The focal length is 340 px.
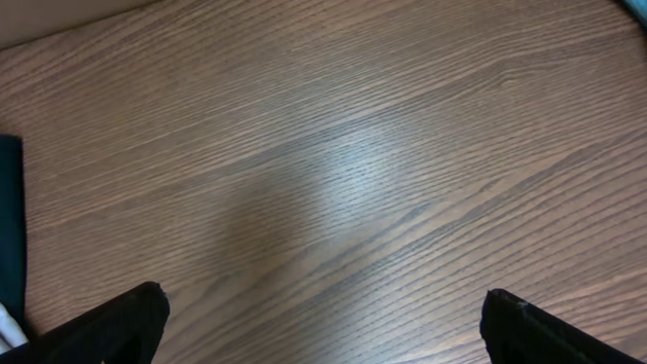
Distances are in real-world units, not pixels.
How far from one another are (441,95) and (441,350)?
229 mm

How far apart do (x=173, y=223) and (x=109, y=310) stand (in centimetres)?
23.8

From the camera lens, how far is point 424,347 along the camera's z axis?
11.55 inches

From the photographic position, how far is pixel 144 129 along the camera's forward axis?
29.9 cm

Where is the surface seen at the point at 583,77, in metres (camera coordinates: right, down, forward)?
(0.243, -0.098, 0.308)

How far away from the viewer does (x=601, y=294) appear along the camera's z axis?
298 mm

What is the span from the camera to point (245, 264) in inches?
11.60

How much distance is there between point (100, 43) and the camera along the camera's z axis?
30.2 cm

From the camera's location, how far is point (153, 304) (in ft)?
0.295

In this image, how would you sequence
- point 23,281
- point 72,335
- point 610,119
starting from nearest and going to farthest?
1. point 72,335
2. point 23,281
3. point 610,119

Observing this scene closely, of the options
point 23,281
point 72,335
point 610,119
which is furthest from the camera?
point 610,119

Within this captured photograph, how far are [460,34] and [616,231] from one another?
0.759 feet

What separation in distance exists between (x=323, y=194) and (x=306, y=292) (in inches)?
3.45

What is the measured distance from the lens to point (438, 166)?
302 millimetres

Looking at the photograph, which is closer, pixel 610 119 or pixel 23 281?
pixel 23 281

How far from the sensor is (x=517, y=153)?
303 mm

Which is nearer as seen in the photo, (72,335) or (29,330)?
(72,335)

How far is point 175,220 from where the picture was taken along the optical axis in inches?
11.64

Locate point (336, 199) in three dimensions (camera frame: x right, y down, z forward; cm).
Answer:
(1.2, 1.6, 29.9)

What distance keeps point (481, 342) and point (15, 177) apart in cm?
43.4

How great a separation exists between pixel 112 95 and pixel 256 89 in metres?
0.130

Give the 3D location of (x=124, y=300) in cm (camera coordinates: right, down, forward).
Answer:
(-4.7, 2.8, 7.8)
